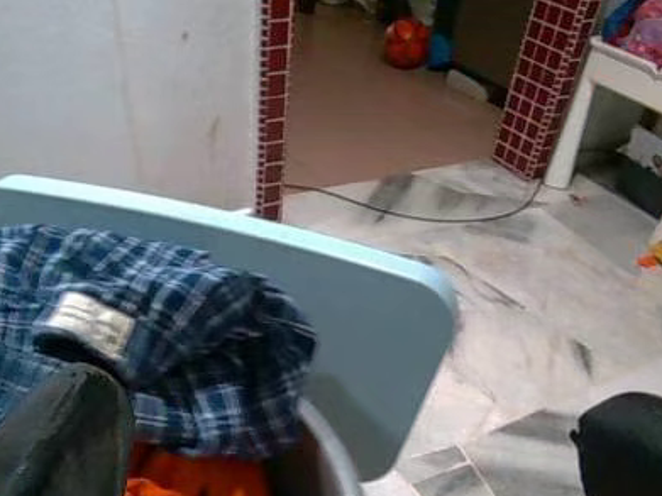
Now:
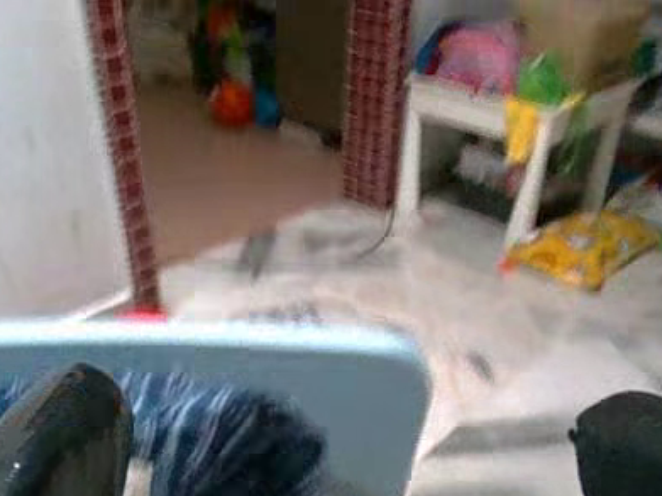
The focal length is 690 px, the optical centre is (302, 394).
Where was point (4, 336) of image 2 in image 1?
[75, 191]
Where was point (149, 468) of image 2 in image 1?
[136, 317]
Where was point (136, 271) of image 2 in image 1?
[261, 187]
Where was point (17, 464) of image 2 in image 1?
on the gripper
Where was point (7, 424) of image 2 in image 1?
on the gripper
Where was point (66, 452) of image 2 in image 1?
on the gripper
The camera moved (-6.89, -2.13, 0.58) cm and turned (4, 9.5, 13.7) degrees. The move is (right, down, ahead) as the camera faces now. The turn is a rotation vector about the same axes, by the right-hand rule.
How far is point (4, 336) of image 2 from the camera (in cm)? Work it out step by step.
Same point in image 1: (75, 191)
Lens distortion: small
With the camera's turn undone = (75, 191) rotated by (-4, -9.5, -13.7) degrees = (-94, 305)
Disparity in x = -94 − 4 = -98 px
Pixels from centre = -94 − 302 = -396 px
Depth = (focal length × move right − pixels from centre × move ahead) / disparity = (690 × (-6.89) − (-396) × 0.58) / (-98) = (-4754.1 − (-229.68)) / (-98) = -4524.42 / (-98) = 46.2 cm
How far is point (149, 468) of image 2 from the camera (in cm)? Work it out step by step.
Same point in image 1: (136, 317)
Lens distortion: small
With the camera's turn undone = (136, 317) rotated by (-4, -9.5, -13.7) degrees = (2, 420)
Disparity in x = 2 − 149 = -147 px
Pixels from centre = 2 − 302 = -300 px
Depth = (focal length × move right − pixels from centre × move ahead) / disparity = (690 × (-6.89) − (-300) × 0.58) / (-147) = (-4754.1 − (-174)) / (-147) = -4580.1 / (-147) = 31.2 cm
